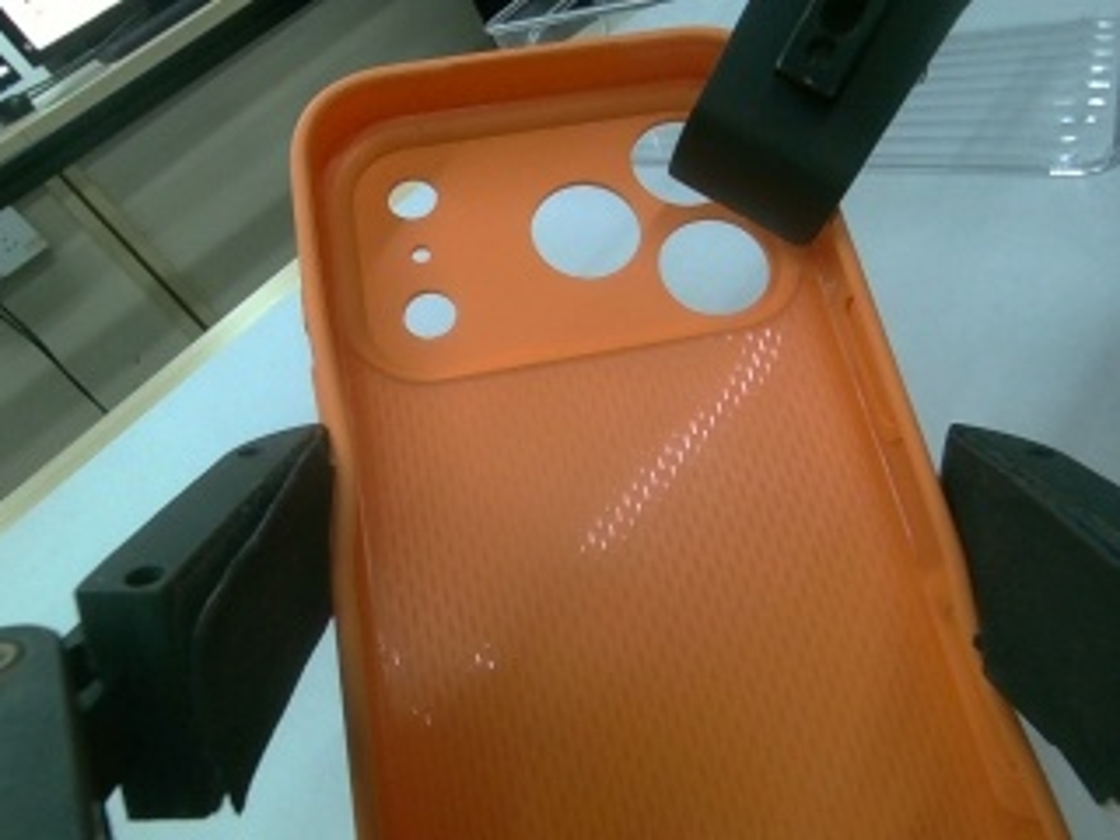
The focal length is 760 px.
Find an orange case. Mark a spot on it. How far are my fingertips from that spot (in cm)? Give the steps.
Where the fingertips would meet: at (626, 471), depth ≈ 11.4 cm
Orange case: at (649, 586), depth ≈ 9.2 cm
Ahead = object depth - fingertip depth = 9.2 - 11.4 = -2.2 cm
Right of the fingertips ≈ 0.1 cm
Down from the fingertips ≈ 1.2 cm
Total distance = sqrt(ahead^2 + right^2 + down^2) = sqrt((-2.2)^2 + 0.1^2 + 1.2^2) = 2.5 cm
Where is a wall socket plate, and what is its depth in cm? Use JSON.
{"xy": [1, 243], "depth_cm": 118.9}
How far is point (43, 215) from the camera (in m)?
1.241
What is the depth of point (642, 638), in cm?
9.0
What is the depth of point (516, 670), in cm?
8.8
